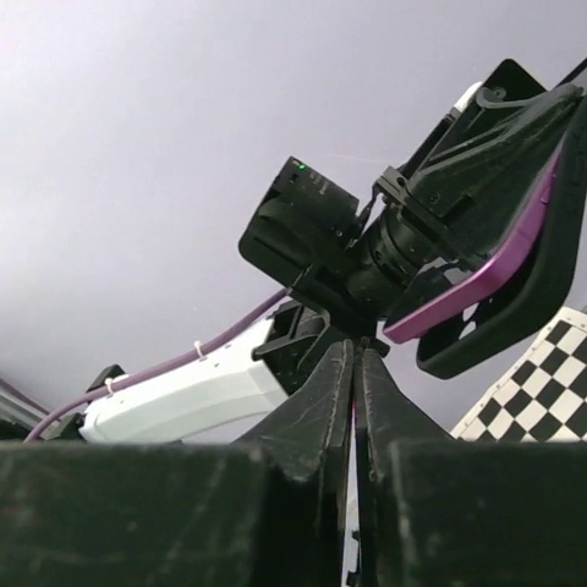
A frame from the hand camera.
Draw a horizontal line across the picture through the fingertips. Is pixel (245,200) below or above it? above
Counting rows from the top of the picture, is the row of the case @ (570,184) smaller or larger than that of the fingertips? smaller
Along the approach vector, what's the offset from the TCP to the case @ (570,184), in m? 0.045
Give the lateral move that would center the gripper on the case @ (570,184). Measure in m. right: 0.066
